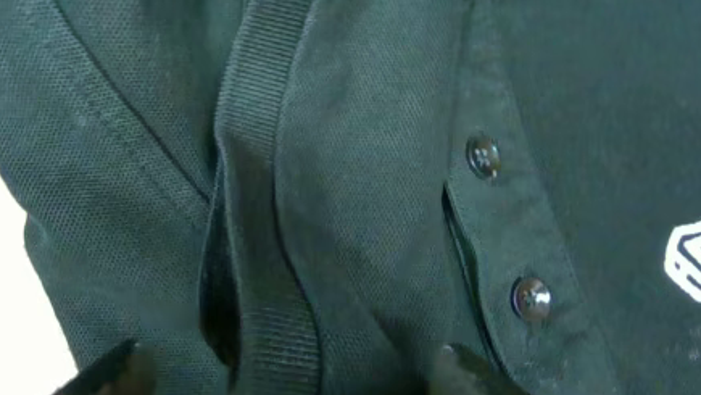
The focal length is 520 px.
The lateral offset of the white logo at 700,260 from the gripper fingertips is 0.114 m right.
